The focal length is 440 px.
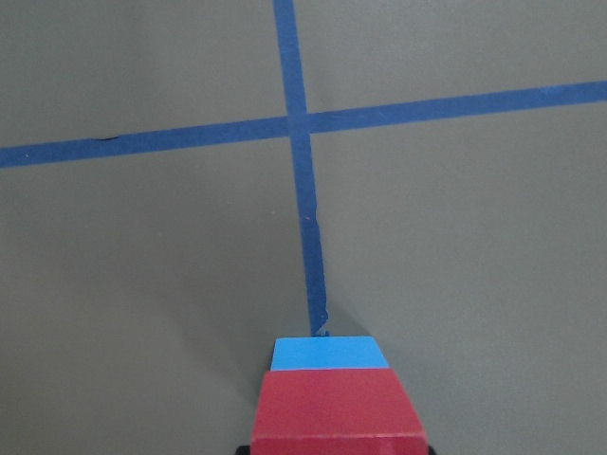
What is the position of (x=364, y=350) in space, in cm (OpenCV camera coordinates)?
(2.8, 5.6, 20.3)

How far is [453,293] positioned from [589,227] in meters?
0.077

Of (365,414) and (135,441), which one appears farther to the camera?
(135,441)

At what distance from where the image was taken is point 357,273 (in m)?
0.225

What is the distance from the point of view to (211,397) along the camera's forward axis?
23.0 centimetres

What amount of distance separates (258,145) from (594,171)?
0.557ft

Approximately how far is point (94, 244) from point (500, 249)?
207mm

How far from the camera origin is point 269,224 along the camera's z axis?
223mm

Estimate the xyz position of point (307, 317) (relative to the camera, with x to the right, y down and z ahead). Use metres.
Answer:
(0.002, 0.045, 0.227)

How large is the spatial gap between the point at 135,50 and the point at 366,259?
15.5cm

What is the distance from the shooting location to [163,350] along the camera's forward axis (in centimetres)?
22.8

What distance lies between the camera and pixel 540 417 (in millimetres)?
231

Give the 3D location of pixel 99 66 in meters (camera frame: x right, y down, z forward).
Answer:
(-0.101, -0.080, 0.217)

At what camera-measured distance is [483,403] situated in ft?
0.755

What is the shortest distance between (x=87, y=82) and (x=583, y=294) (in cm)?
27.3

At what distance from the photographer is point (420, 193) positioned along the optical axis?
0.729ft

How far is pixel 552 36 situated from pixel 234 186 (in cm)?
17.4

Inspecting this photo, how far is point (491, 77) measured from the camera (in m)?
0.218

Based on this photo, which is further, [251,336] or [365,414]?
[251,336]

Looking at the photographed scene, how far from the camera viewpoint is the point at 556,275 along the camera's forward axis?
22.5 centimetres
